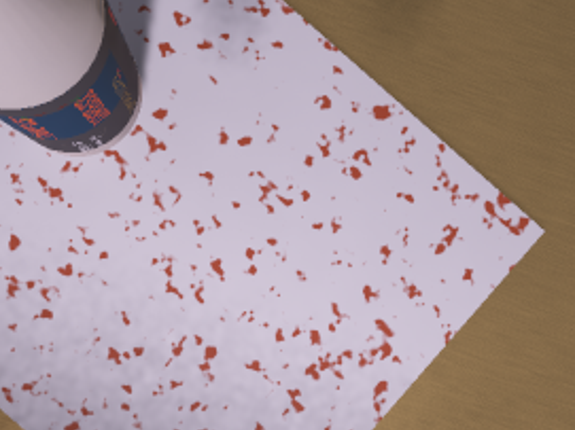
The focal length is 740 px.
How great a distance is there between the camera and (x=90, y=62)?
0.861ft

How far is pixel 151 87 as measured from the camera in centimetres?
38.7

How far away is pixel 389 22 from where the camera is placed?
403 mm

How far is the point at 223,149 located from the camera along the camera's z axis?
1.273ft

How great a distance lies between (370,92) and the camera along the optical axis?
1.301 ft

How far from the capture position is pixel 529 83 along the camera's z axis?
407 mm

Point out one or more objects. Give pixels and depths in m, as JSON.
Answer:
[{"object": "bottle", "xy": [1, 3], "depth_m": 0.213}]

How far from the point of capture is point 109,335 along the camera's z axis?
376 millimetres
